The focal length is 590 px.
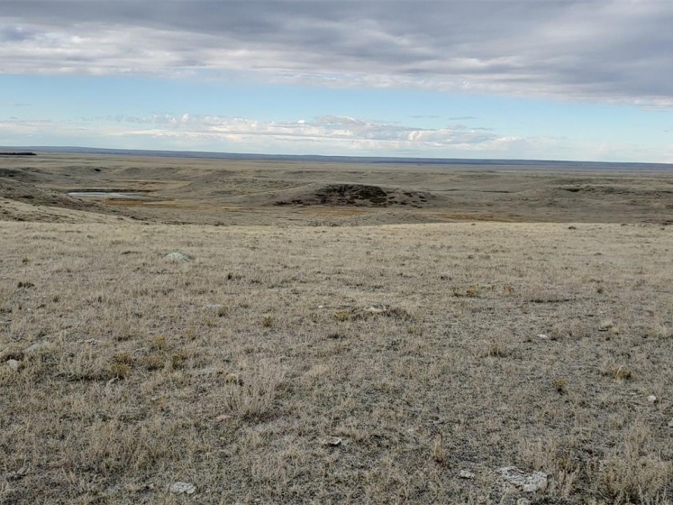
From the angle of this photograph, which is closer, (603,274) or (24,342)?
(24,342)

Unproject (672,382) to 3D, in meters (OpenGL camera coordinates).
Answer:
(4.69, -1.82, -8.29)

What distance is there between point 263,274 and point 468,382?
28.1ft

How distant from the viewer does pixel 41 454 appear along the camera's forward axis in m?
5.77

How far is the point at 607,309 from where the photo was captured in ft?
41.6

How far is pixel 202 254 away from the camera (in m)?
19.4

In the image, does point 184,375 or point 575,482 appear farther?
point 184,375

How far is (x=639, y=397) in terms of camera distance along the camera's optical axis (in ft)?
25.4

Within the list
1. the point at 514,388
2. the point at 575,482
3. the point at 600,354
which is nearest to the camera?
the point at 575,482

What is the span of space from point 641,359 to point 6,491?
341 inches

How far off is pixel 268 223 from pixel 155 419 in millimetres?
43683

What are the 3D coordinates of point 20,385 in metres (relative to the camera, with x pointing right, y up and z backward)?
(-3.96, -1.67, -7.45)

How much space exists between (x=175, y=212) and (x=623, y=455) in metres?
55.4

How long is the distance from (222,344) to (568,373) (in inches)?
206

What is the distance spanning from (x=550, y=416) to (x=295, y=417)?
301 centimetres

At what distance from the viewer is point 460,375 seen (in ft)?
27.4

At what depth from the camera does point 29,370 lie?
7.82 metres

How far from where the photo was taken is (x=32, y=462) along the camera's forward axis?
5.61m

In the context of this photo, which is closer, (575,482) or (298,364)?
(575,482)

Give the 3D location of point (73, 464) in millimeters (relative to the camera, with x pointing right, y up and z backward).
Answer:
(-2481, -2001, -5603)

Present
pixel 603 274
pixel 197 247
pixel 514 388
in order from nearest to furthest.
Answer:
pixel 514 388 < pixel 603 274 < pixel 197 247

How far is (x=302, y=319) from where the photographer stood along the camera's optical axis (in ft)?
36.7

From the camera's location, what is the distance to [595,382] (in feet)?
27.1
